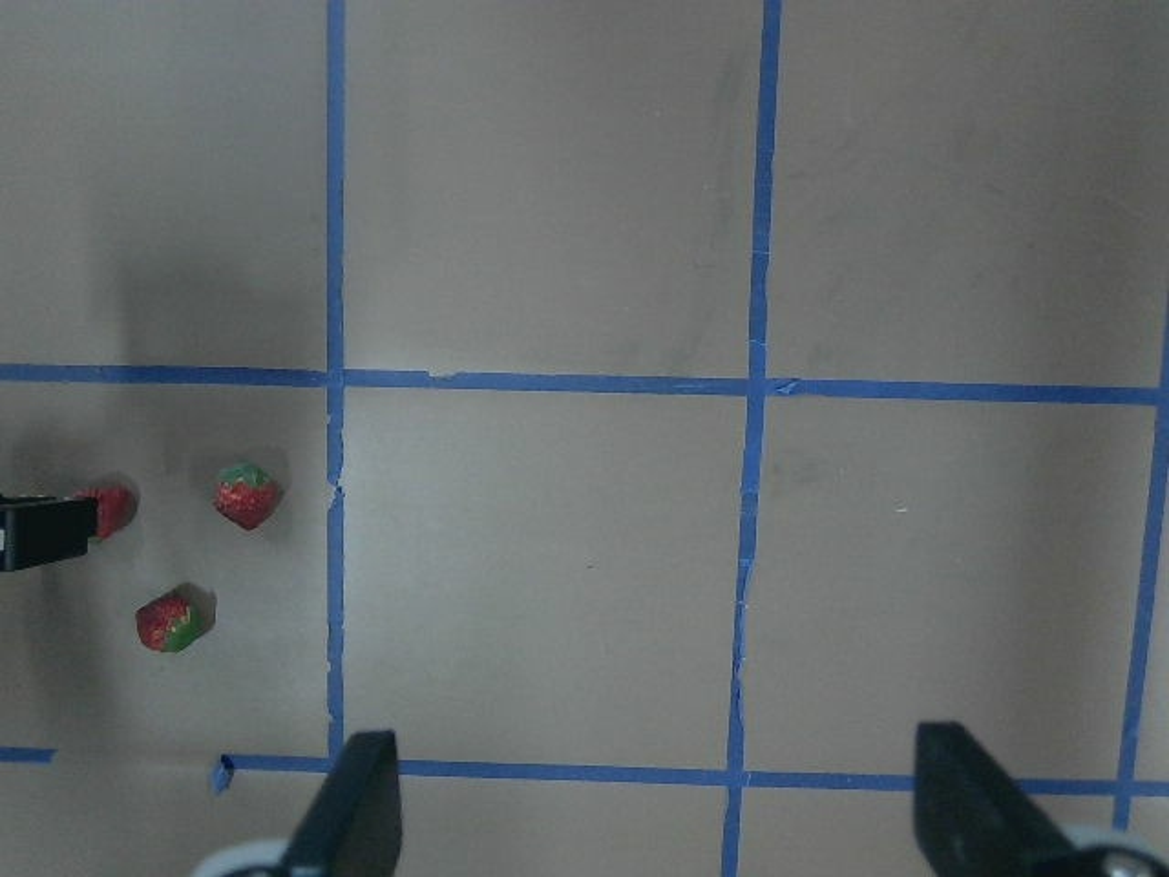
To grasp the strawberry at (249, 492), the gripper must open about 3 centimeters.
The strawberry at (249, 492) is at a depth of 47 centimeters.
